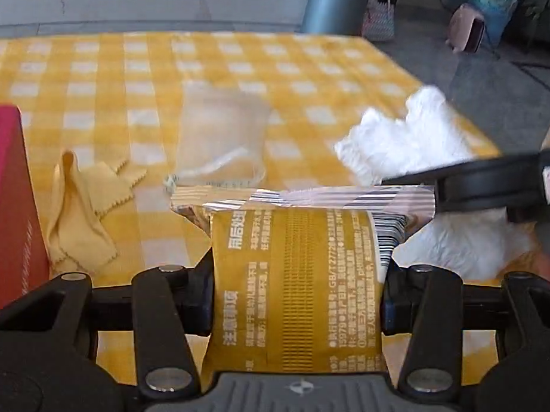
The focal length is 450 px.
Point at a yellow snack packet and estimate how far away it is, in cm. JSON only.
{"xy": [299, 283], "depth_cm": 10.3}
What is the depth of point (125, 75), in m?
0.427
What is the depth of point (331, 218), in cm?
11.5
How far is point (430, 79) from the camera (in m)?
1.639
